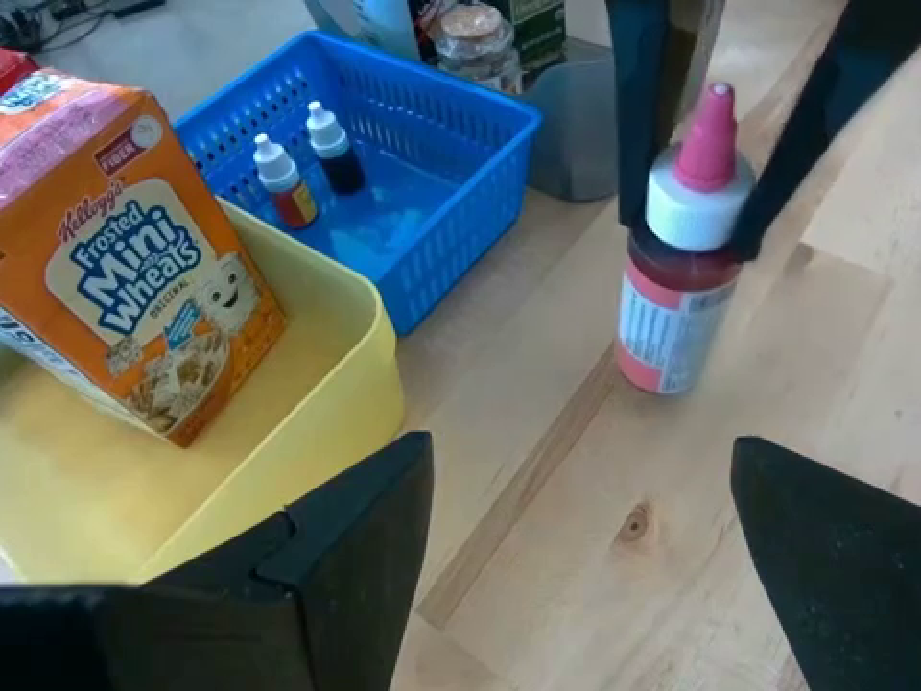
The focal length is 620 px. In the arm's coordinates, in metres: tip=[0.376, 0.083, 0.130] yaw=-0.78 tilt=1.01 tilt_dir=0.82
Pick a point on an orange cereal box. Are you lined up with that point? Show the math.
Orange cereal box: at (75, 246)
Where the gripper would land, going straight down: (578, 632)
Error right in the picture: about -0.147 m
Error up in the picture: about 0.085 m
Picture right, in the arm's axes = (cos(yaw), sin(yaw)) = (cos(-0.78), sin(-0.78)) = (0.711, -0.703)
Picture up, in the arm's axes = (-sin(yaw), cos(yaw)) = (0.703, 0.711)
Move = error right * picture right + error up * picture up = -0.147 * (0.711, -0.703) + 0.085 * (0.703, 0.711) = (-0.045, 0.164) m
New position = tip + move = (0.376, 0.083) + (-0.045, 0.164) = (0.331, 0.247) m
Length of the move = sqrt((-0.045)^2 + 0.164^2) = 0.170 m
Lined up (within 0.02 m)? 0.170 >= 0.02, so no
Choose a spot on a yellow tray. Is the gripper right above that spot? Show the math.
Yellow tray: at (96, 505)
Where the gripper would land, going straight down: (578, 632)
Error right in the picture: about -0.190 m
Error up in the picture: about 0.050 m
Picture right, in the arm's axes = (cos(yaw), sin(yaw)) = (cos(-0.78), sin(-0.78)) = (0.711, -0.703)
Picture up, in the arm's axes = (-sin(yaw), cos(yaw)) = (0.703, 0.711)
Move = error right * picture right + error up * picture up = -0.190 * (0.711, -0.703) + 0.050 * (0.703, 0.711) = (-0.100, 0.169) m
New position = tip + move = (0.376, 0.083) + (-0.100, 0.169) = (0.276, 0.252) m
Length of the move = sqrt((-0.100)^2 + 0.169^2) = 0.196 m
Lined up (within 0.02 m)? 0.196 >= 0.02, so no
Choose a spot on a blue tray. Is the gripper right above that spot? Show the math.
Blue tray: at (442, 133)
Where the gripper would land, going straight down: (578, 632)
Error right in the picture: about -0.058 m
Error up in the picture: about 0.220 m
Picture right, in the arm's axes = (cos(yaw), sin(yaw)) = (cos(-0.78), sin(-0.78)) = (0.711, -0.703)
Picture up, in the arm's axes = (-sin(yaw), cos(yaw)) = (0.703, 0.711)
Move = error right * picture right + error up * picture up = -0.058 * (0.711, -0.703) + 0.220 * (0.703, 0.711) = (0.113, 0.197) m
New position = tip + move = (0.376, 0.083) + (0.113, 0.197) = (0.489, 0.280) m
Length of the move = sqrt(0.113^2 + 0.197^2) = 0.227 m
Lined up (within 0.02 m)? 0.227 >= 0.02, so no
